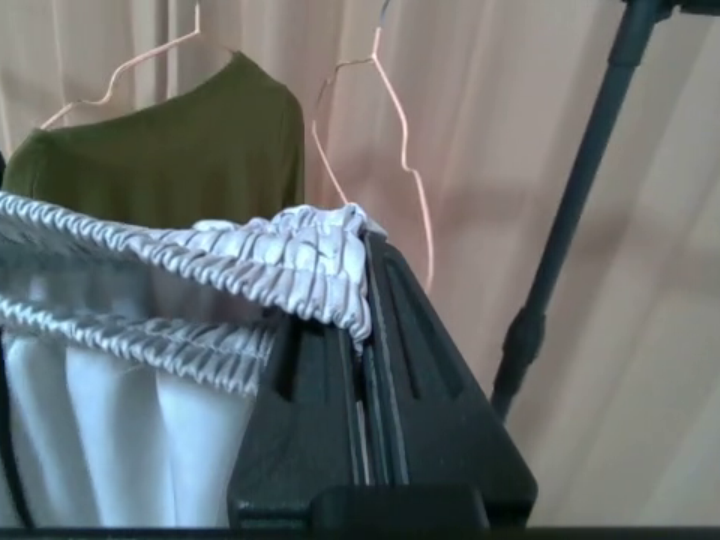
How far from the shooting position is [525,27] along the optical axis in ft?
2.083

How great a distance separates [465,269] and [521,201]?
13.9 centimetres

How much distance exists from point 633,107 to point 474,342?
431mm

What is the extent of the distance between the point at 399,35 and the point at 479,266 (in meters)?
0.370

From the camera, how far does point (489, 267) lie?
806 millimetres

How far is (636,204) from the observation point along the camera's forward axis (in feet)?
2.374

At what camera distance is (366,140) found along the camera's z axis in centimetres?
73.6

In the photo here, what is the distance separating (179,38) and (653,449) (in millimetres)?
1064

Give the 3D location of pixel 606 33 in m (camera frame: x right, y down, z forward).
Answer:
(0.301, -0.290, 0.623)

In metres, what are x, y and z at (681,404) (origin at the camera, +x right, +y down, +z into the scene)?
(0.544, 0.228, 0.871)

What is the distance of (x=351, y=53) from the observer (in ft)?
2.218

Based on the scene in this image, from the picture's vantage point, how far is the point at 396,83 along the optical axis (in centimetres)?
68.9

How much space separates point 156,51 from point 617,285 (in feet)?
2.597

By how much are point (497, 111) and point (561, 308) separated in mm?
338

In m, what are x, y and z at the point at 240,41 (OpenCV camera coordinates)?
(-0.172, -0.331, 0.689)

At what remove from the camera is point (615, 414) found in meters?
0.901

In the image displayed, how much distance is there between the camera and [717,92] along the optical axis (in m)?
0.642

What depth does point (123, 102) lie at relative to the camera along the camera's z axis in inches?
29.88
